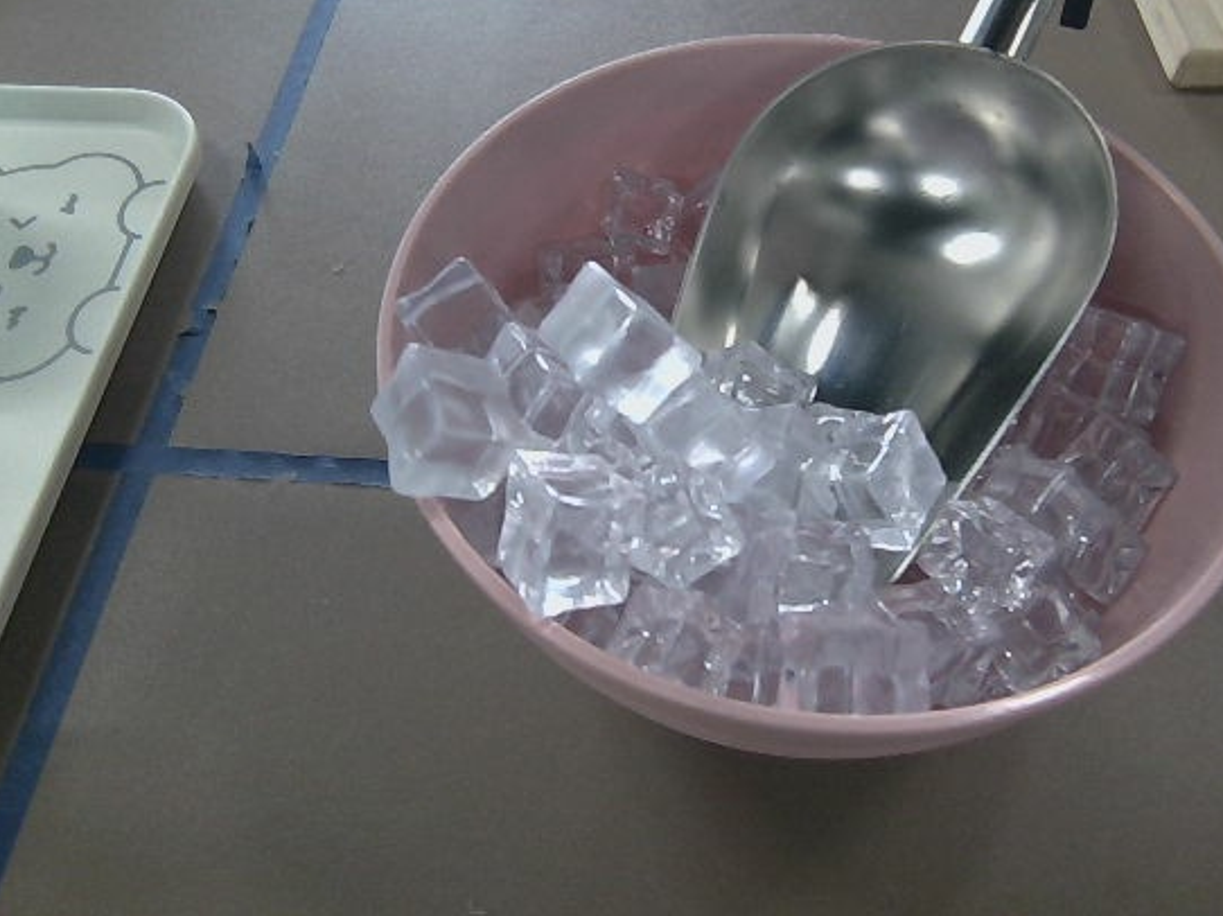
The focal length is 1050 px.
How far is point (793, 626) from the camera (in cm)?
21.8
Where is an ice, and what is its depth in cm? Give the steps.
Position in the image: (445, 418)
Opposite edges: (404, 353), (484, 497)
Apparent span = sqrt((484 - 404)**2 + (497 - 353)**2) = 165 px
Actual span ~ 3.6 cm
Depth = focal length * actual span / apparent span = 1050 * 3.6 / 165 = 22.9 cm
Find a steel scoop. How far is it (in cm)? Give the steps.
Position in the image: (908, 238)
Opposite edges: (799, 81), (1108, 254)
Apparent span = sqrt((1108 - 799)**2 + (254 - 81)**2) = 354 px
Actual span ~ 8.6 cm
Depth = focal length * actual span / apparent span = 1050 * 8.6 / 354 = 25.5 cm
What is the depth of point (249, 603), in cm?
30.0
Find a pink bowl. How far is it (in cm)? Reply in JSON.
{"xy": [666, 109], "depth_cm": 29.7}
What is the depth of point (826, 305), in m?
0.254
